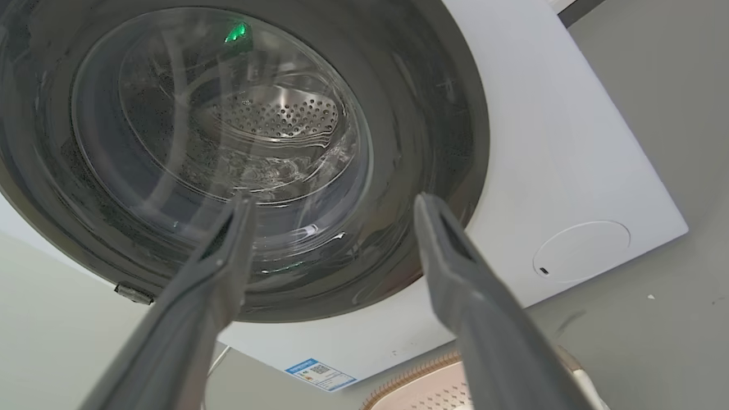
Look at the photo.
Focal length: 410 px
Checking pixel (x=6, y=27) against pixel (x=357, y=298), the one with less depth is pixel (x=6, y=27).
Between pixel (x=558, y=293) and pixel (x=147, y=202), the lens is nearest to pixel (x=147, y=202).
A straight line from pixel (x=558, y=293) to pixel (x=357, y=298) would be 308 millimetres long.
